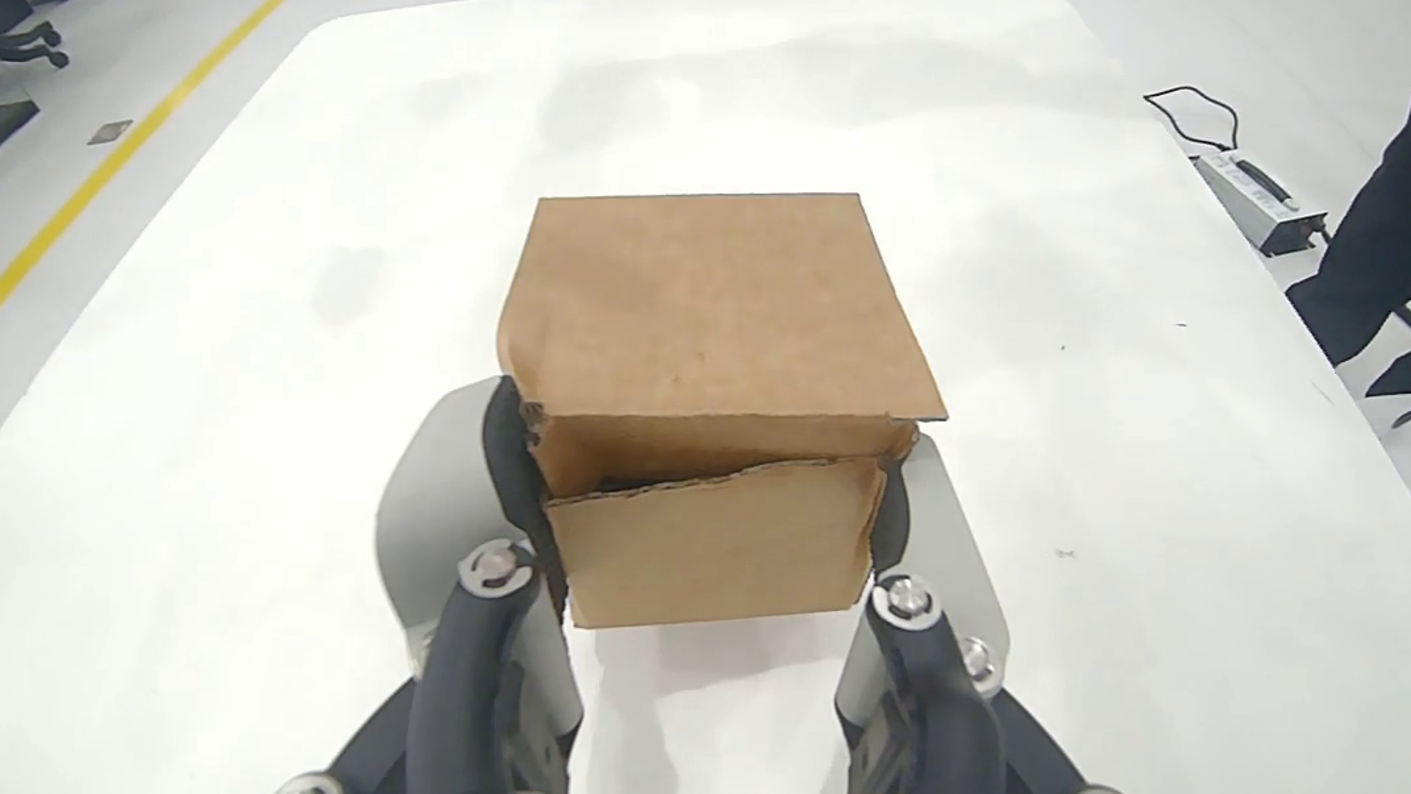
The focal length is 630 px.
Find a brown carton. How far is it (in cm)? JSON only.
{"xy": [720, 371], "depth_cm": 11.1}
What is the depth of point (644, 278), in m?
0.131
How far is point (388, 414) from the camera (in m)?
0.267
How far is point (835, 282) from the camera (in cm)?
13.0
